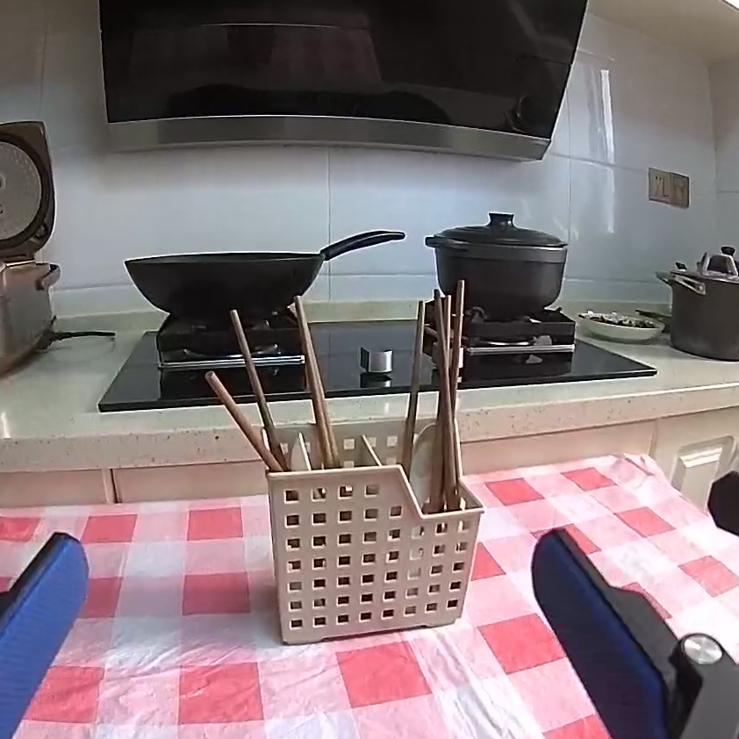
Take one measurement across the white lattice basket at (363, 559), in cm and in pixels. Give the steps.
Physical size ≈ 16.2 cm
Opposite edges: (366, 424), (387, 630)
Size in pixels = √((387 − 366)² + (630 − 424)²) = 207 px
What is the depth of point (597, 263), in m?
1.260
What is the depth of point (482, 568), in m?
0.467
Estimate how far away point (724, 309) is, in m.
0.800
